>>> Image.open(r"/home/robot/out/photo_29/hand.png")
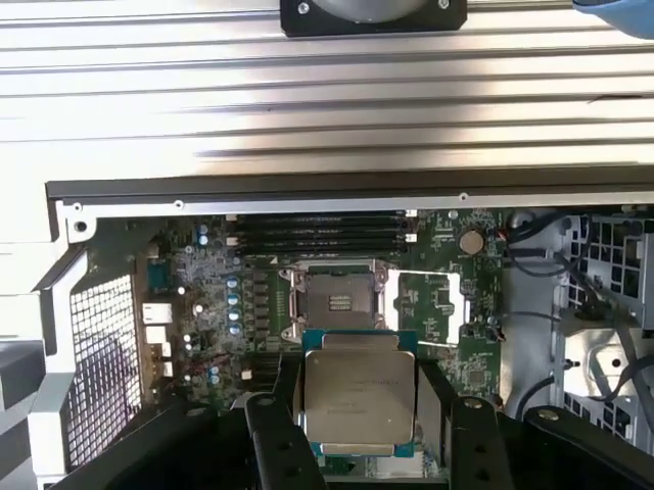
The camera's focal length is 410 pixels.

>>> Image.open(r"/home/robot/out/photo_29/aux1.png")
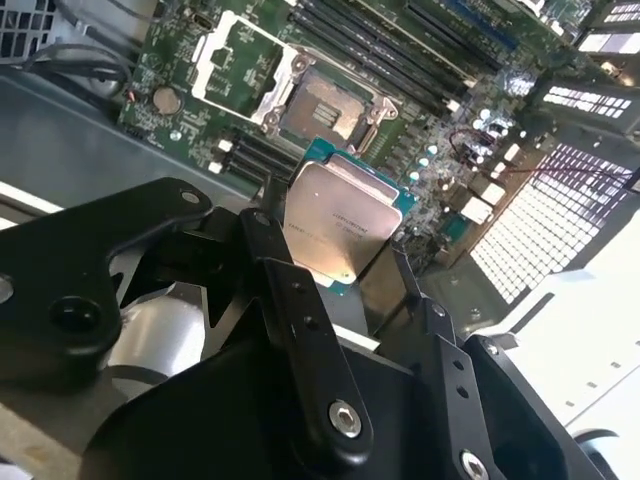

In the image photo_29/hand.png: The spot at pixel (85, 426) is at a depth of 239 millimetres.
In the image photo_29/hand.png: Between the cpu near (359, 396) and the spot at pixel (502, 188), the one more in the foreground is the cpu near (359, 396).
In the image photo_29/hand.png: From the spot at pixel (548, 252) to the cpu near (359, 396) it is 287 millimetres.
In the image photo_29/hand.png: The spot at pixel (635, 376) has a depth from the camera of 266 millimetres.
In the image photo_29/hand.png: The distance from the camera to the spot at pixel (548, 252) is 365 millimetres.
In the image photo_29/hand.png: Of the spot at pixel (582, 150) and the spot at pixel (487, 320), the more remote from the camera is the spot at pixel (487, 320).
